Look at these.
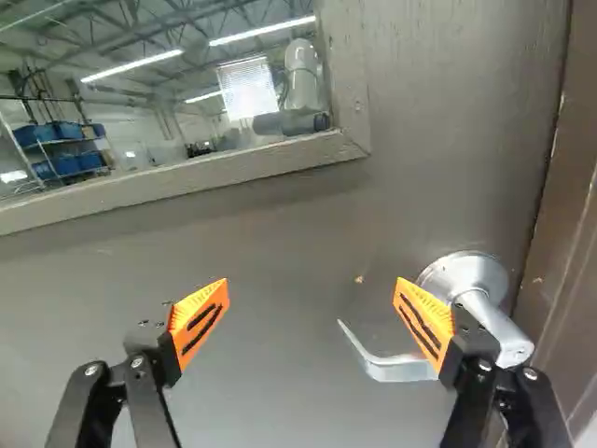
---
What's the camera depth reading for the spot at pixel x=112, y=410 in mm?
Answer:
103
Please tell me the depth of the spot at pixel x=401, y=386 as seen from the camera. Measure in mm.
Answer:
276
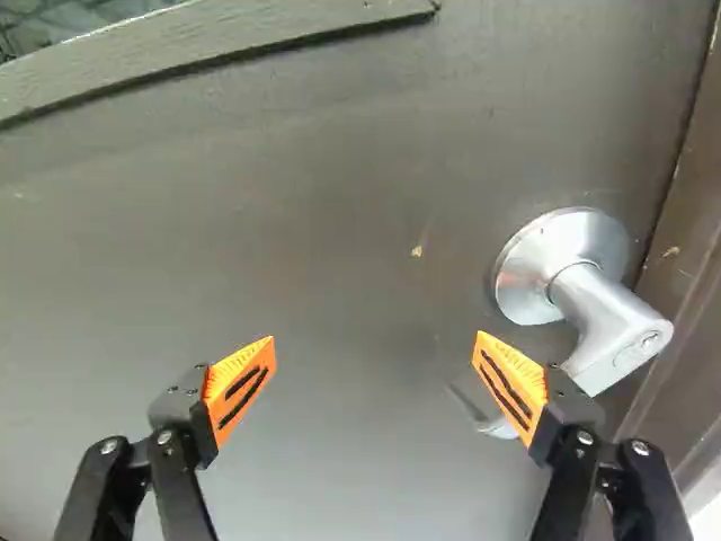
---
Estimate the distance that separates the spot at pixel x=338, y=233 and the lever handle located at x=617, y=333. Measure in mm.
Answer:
148
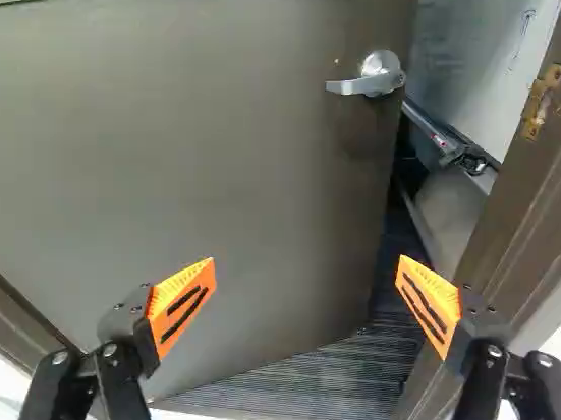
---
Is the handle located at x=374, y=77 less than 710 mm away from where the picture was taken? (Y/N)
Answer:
Y
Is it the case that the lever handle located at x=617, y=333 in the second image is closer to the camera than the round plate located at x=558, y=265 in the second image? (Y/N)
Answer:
Y
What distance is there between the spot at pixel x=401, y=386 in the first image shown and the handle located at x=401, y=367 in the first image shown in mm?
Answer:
145
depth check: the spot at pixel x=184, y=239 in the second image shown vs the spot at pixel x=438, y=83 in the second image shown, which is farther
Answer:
spot at pixel x=184, y=239 in the second image shown
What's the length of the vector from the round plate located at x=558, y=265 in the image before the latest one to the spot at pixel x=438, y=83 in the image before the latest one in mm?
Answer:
122
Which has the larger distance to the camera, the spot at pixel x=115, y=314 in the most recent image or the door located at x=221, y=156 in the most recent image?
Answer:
door located at x=221, y=156 in the most recent image
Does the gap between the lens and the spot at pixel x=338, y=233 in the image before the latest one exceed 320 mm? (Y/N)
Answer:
N
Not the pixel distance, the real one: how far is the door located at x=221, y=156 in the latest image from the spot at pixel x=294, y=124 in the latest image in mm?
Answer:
156
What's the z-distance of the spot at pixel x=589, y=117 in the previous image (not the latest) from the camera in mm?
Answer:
136
